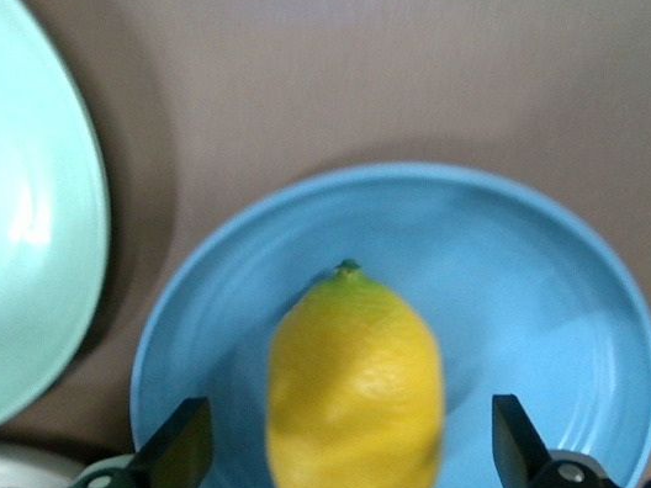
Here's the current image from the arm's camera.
Gripper-frame vertical error to the blue plate seen at 534,309? Round it. Spell it out.
Answer:
Up by three centimetres.
how far till the fingertips are even with the blue plate seen at 534,309
Round it. Spell it out.
Answer:
Two centimetres.
The lemon is how far from the camera? Round it. Spell it out.
Answer:
Fourteen centimetres.
What's the horizontal offset of the blue plate seen at 534,309 from the tool tip in this view? Round it. Spell it out.
Answer:
Right by seven centimetres.
